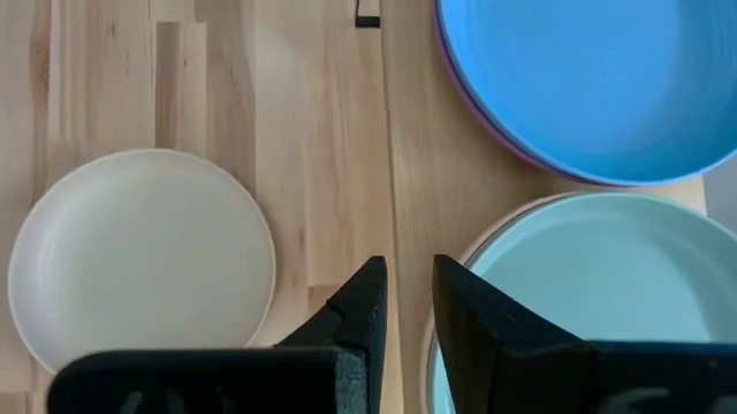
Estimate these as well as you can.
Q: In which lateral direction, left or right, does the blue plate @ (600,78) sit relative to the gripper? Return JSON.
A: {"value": "right"}
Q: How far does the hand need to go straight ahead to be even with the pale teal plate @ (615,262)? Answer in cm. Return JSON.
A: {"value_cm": 8.1}
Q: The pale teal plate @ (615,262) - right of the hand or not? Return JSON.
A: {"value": true}
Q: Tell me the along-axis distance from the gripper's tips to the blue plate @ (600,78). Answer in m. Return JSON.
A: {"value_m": 0.128}
